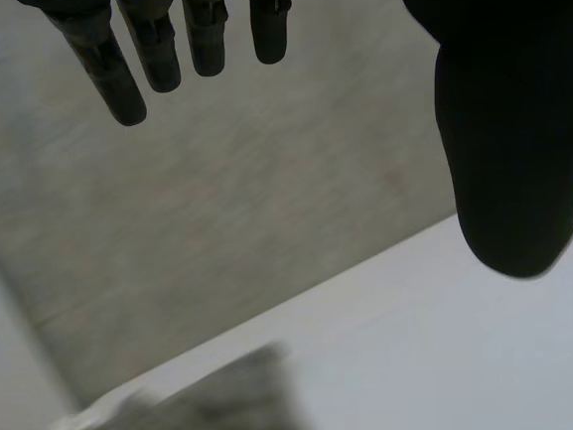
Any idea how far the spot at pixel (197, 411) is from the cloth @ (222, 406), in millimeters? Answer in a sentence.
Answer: The estimated distance from the cloth @ (222, 406) to the spot at pixel (197, 411) is 25 millimeters.
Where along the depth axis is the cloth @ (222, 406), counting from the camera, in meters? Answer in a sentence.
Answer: From the viewpoint of this photo, the cloth @ (222, 406) is 0.380 meters away.
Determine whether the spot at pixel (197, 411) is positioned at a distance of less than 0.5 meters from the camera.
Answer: yes
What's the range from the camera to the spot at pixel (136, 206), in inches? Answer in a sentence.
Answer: The spot at pixel (136, 206) is at a depth of 22.0 inches.
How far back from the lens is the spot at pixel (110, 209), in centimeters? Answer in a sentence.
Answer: In this image, the depth of the spot at pixel (110, 209) is roughly 55.0 centimeters.
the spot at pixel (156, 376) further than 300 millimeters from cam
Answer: yes
